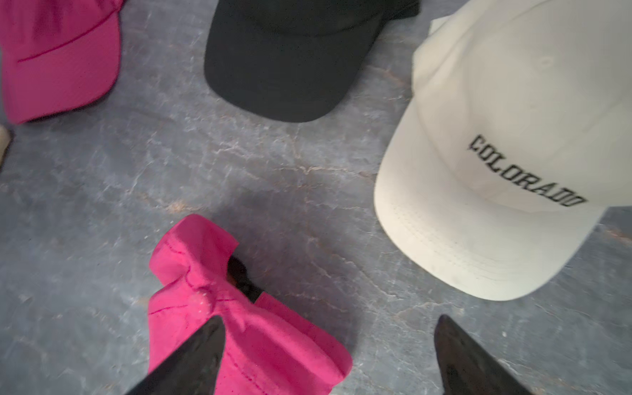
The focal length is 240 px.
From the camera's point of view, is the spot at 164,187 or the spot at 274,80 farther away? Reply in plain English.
The spot at 164,187 is farther.
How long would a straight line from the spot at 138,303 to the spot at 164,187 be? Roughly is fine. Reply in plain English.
Looks like 12 centimetres.
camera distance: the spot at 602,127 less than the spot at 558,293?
Yes
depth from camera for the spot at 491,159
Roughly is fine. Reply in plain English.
Its depth is about 16 centimetres.
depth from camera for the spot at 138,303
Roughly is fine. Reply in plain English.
27 centimetres from the camera.
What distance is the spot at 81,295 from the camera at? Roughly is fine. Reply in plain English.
It's about 28 centimetres away.
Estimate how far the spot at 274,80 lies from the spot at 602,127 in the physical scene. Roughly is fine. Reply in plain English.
About 23 centimetres, straight-line.
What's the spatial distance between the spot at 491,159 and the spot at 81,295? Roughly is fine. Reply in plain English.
Straight line: 43 centimetres.
